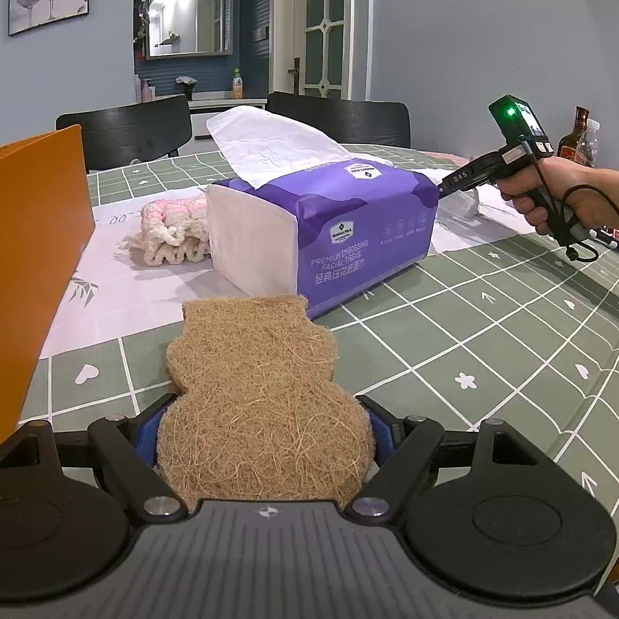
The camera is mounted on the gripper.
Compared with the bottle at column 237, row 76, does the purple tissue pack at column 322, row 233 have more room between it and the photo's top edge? yes
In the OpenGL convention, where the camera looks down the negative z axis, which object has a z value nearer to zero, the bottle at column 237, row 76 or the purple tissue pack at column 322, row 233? the purple tissue pack
